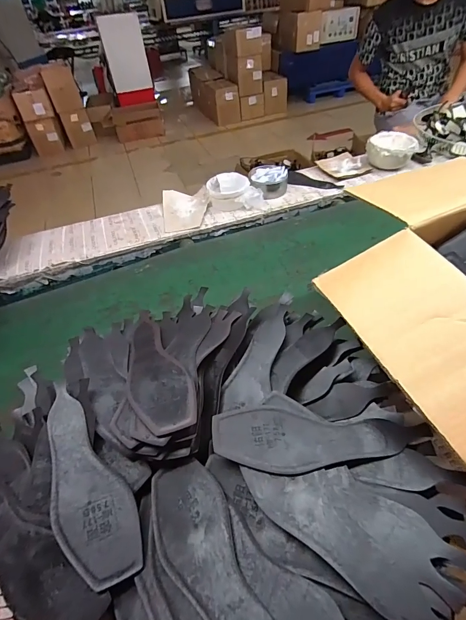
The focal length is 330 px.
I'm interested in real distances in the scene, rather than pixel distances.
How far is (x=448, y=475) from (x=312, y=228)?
66.8cm

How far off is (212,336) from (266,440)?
17.3 cm

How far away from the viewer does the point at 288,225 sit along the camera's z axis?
909 mm

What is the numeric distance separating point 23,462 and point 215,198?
76.4 centimetres

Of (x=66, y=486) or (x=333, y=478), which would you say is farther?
(x=66, y=486)

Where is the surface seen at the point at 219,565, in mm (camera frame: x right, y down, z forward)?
(-13, 238, 306)

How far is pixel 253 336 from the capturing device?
18.84 inches

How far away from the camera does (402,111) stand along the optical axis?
1.457m

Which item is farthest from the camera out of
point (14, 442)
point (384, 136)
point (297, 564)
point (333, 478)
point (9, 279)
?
point (384, 136)

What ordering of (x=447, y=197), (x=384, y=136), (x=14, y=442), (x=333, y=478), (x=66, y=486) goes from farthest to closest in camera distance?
(x=384, y=136), (x=447, y=197), (x=14, y=442), (x=66, y=486), (x=333, y=478)

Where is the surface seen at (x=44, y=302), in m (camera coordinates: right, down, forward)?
(-0.466, -0.018, 0.813)

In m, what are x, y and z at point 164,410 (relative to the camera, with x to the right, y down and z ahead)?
(-0.081, 0.119, 0.388)

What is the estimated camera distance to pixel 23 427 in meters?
0.445

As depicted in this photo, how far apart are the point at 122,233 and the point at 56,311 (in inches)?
10.84

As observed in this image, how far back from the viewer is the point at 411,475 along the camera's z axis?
1.108ft

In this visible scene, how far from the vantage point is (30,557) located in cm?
34.9

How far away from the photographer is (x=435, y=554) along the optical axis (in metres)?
0.293

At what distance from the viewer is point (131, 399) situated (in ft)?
1.340

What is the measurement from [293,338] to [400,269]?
0.547 feet

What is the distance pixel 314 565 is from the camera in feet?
0.969

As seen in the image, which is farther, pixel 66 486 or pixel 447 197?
pixel 447 197

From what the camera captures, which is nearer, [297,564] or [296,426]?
[297,564]

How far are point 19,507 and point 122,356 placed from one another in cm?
21.5
